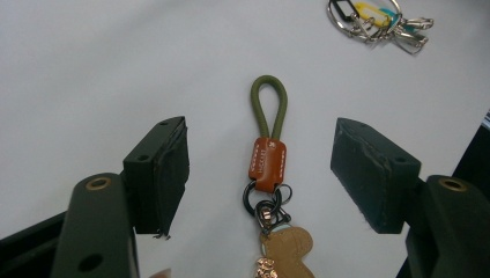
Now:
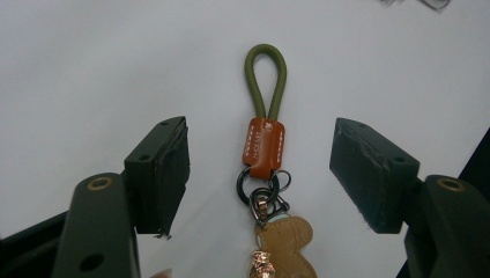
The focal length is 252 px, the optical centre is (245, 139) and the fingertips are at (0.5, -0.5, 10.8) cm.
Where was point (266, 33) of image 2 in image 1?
[269, 67]
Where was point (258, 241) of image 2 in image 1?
[262, 249]
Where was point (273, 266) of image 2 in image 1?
[276, 274]
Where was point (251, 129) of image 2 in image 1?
[256, 147]
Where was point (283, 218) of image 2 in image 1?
[286, 228]
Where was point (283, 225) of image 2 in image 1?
[286, 234]
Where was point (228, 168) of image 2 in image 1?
[235, 181]
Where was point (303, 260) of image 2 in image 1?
[304, 268]
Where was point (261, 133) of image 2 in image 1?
[266, 151]
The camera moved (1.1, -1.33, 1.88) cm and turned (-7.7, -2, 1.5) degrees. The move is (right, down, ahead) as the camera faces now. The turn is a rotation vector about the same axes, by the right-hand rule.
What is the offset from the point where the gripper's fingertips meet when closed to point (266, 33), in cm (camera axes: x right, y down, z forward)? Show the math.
Match in image 1: (269, 67)
Lens distortion: small
Corrected for the turn = (269, 67) rotated by (7.7, 2, -1.5) degrees = (277, 28)
Parallax in x = 277 - 266 = 11 px
Pixels from centre = 277 - 245 = 32 px
Depth = (focal length * move right - pixels from centre * move ahead) / parallax = (252 * 1.1 - 32 * 1.88) / 11 = (277.2 - 60.16) / 11 = 217.04 / 11 = 19.7 cm
Right of the camera = (x - centre x) * depth / focal length = (266 - 245) * 19.7 / 252 = 1.6 cm
Down from the camera = (y - centre y) * depth / focal length = (33 - 139) * 19.7 / 252 = -8.3 cm
Offset = (right, down, depth) - fingertips = (1.6, -8.3, 19.7) - (0.5, -0.5, 10.8) = (1.1, -7.8, 8.9) cm
Between the fingers? no
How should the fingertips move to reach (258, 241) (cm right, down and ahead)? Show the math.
Match in image 1: (262, 249)
Lens distortion: small
Corrected for the turn = (262, 249) rotated by (7.7, 2, -1.5) degrees = (272, 210)
Parallax in y = 210 - 241 = -31 px
Pixels from centre = 210 - 139 = 71 px
Depth = (focal length * move down - pixels from centre * move ahead) / parallax = (252 * (-1.33) - 71 * 1.88) / (-31) = (-335.16 - 133.48) / (-31) = -468.64 / (-31) = 15.1 cm
Right of the camera = (x - centre x) * depth / focal length = (258 - 245) * 15.1 / 252 = 0.8 cm
Down from the camera = (y - centre y) * depth / focal length = (241 - 139) * 15.1 / 252 = 6.1 cm
Offset = (right, down, depth) - fingertips = (0.8, 6.1, 15.1) - (0.5, -0.5, 10.8) = (0.3, 6.6, 4.3) cm
Between the fingers? no
